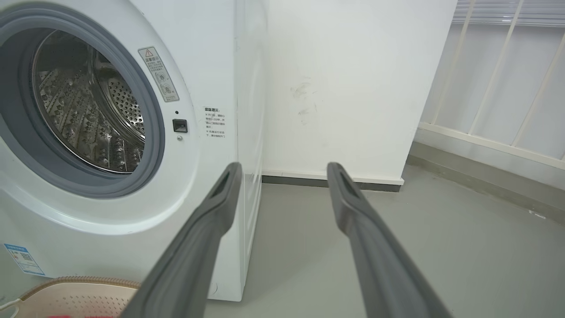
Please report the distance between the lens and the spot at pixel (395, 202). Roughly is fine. It's 104 cm away.
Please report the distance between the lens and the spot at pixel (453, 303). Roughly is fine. It's 59 cm away.
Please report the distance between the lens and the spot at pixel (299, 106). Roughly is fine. It's 94 cm away.
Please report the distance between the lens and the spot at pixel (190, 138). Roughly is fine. It's 37 cm away.
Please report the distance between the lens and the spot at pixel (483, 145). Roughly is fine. It's 128 cm away.
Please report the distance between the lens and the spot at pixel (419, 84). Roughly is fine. It's 89 cm away.
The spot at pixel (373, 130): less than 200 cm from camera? Yes.
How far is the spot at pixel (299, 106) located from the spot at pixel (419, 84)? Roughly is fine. I get 50 cm.
